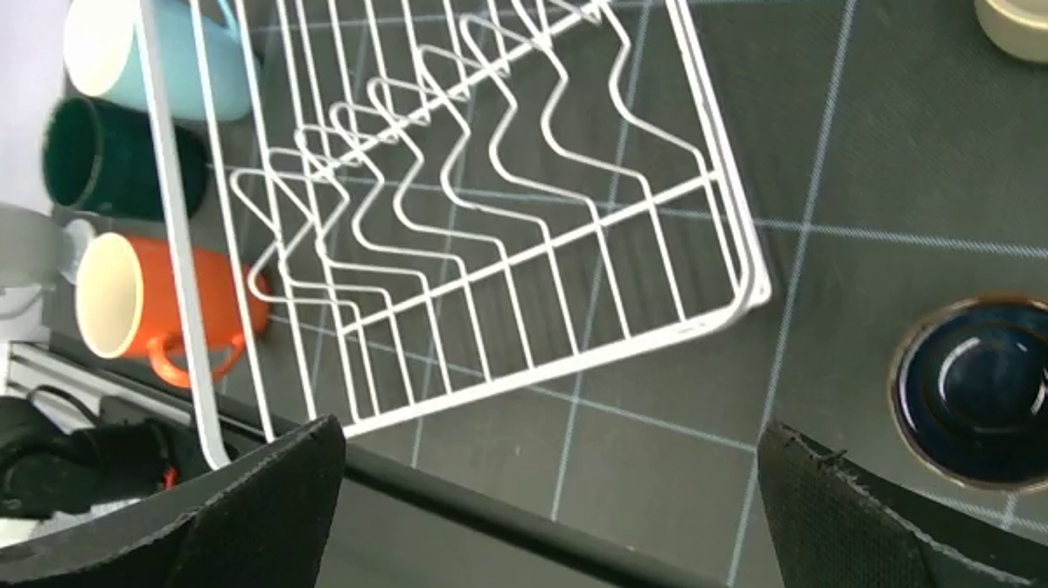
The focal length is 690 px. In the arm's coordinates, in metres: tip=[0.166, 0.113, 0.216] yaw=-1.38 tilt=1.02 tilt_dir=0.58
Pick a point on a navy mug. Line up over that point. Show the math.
Navy mug: at (1003, 400)
Where the gripper would land: (782, 394)
Offset right in the picture ≈ 0.089 m
Offset up in the picture ≈ 0.000 m
Picture right, in the arm's axes = (cos(yaw), sin(yaw)) = (cos(-1.38), sin(-1.38)) = (0.190, -0.982)
Picture up, in the arm's axes = (-sin(yaw), cos(yaw)) = (0.982, 0.190)
Move = offset right * picture right + offset up * picture up = 0.089 * (0.190, -0.982) + 0.000 * (0.982, 0.190) = (0.017, -0.087) m
Goal = tip + move = (0.166, 0.113) + (0.017, -0.087) = (0.183, 0.026) m
Distance to move = sqrt(0.017^2 + (-0.087)^2) = 0.089 m
Lined up to begin with (within 0.02 m)? 0.089 >= 0.02, so no
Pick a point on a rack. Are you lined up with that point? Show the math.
Rack: at (460, 243)
Where the gripper would land: (782, 394)
Offset right in the picture ≈ -0.194 m
Offset up in the picture ≈ 0.088 m
Picture right, in the arm's axes = (cos(yaw), sin(yaw)) = (cos(-1.38), sin(-1.38)) = (0.190, -0.982)
Picture up, in the arm's axes = (-sin(yaw), cos(yaw)) = (0.982, 0.190)
Move = offset right * picture right + offset up * picture up = -0.194 * (0.190, -0.982) + 0.088 * (0.982, 0.190) = (0.050, 0.207) m
Goal = tip + move = (0.166, 0.113) + (0.050, 0.207) = (0.216, 0.320) m
Distance to move = sqrt(0.050^2 + 0.207^2) = 0.213 m
Lined up (within 0.02 m)? 0.213 >= 0.02, so no
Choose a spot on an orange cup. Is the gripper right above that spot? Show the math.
Orange cup: at (117, 264)
Where the gripper would land: (782, 394)
Offset right in the picture ≈ -0.415 m
Offset up in the picture ≈ 0.080 m
Picture right, in the arm's axes = (cos(yaw), sin(yaw)) = (cos(-1.38), sin(-1.38)) = (0.190, -0.982)
Picture up, in the arm's axes = (-sin(yaw), cos(yaw)) = (0.982, 0.190)
Move = offset right * picture right + offset up * picture up = -0.415 * (0.190, -0.982) + 0.080 * (0.982, 0.190) = (0.000, 0.423) m
Goal = tip + move = (0.166, 0.113) + (0.000, 0.423) = (0.166, 0.536) m
Distance to move = sqrt(0.000^2 + 0.423^2) = 0.423 m
Lined up (within 0.02 m)? 0.423 >= 0.02, so no
